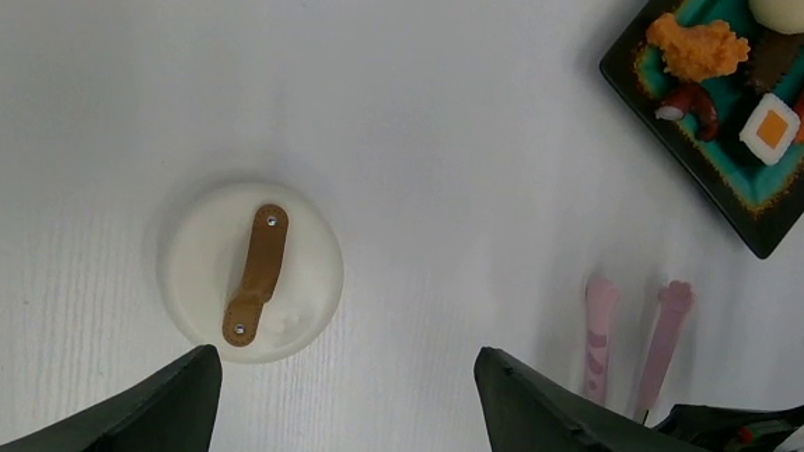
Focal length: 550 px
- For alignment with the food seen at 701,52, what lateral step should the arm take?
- Right by 22.0 centimetres.
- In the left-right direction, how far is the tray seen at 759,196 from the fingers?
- Right by 30.3 centimetres.
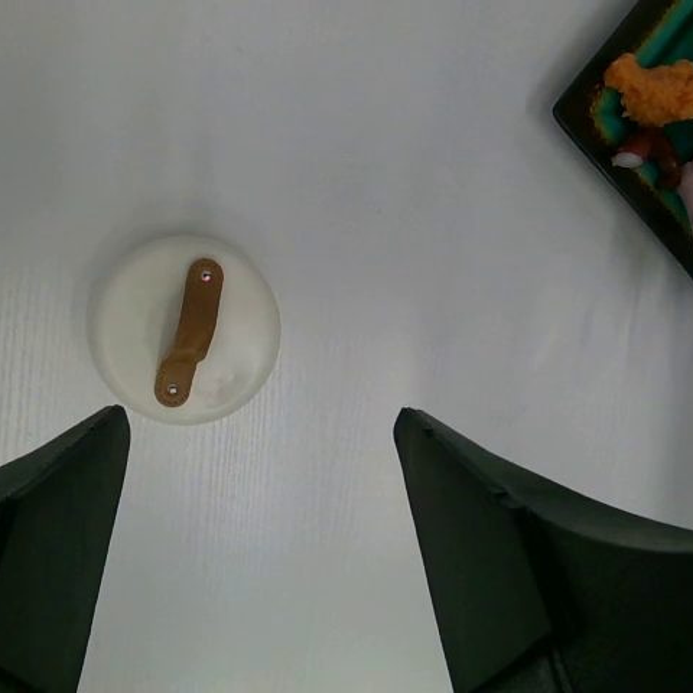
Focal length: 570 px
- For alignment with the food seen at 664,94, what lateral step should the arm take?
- Right by 23.5 centimetres.
